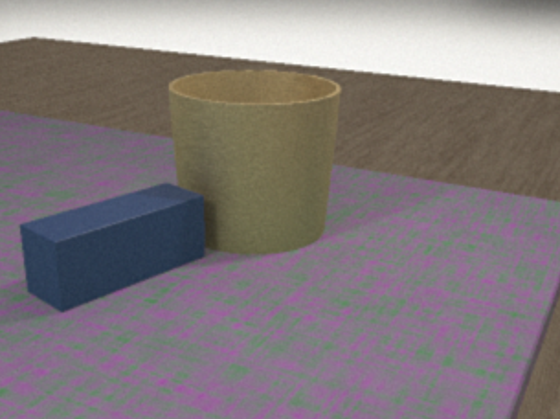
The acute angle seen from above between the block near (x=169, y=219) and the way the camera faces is 42 deg.
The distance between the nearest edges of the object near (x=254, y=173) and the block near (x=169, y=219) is 1.1 cm.
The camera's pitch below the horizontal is 21 deg.
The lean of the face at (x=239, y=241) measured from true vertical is 4 deg.
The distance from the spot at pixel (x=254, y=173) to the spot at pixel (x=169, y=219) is 8.1 cm.
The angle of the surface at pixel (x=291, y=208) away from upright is 4 deg.
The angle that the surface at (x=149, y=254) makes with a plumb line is 0 deg.
